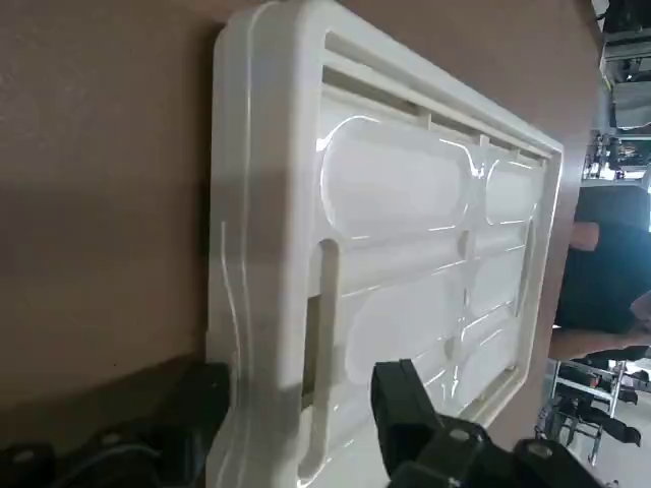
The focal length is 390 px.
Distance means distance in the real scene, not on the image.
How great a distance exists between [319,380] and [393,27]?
208 mm

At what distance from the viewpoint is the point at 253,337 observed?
145 millimetres

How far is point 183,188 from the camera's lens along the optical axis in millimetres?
151

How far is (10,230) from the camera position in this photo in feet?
0.369

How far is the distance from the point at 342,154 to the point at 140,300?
0.099 m

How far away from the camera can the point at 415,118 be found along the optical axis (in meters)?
0.212

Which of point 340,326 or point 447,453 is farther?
point 340,326

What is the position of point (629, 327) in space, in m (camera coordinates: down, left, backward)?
(0.228, -0.860, -1.116)

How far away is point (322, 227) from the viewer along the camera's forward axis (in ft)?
0.541

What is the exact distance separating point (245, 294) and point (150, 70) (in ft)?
0.279

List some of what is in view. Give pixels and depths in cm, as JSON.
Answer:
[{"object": "person", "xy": [601, 264], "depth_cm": 116.8}]

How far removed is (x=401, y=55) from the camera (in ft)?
0.534

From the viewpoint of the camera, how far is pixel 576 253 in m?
1.203

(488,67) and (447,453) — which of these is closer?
(447,453)

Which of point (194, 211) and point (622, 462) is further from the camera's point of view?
point (622, 462)

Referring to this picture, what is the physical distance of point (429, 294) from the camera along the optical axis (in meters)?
0.260

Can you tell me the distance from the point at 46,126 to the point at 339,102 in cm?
10.2

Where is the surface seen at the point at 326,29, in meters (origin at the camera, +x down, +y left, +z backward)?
(-0.072, 0.001, -0.129)
